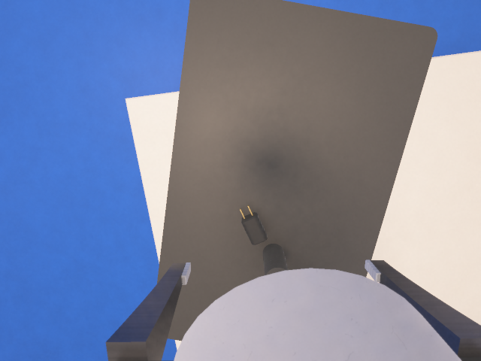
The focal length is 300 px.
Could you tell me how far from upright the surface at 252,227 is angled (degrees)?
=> 90 degrees
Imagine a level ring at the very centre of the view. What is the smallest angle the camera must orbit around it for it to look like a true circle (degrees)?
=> 13 degrees
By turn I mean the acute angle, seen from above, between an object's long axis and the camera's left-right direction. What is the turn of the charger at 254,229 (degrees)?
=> 65 degrees
